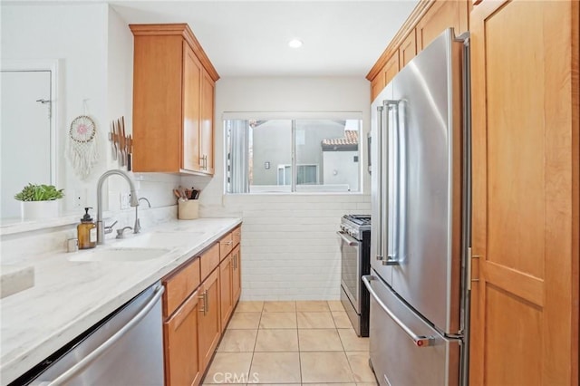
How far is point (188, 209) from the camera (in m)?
3.18
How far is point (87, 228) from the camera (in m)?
1.64
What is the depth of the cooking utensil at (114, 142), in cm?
203.9
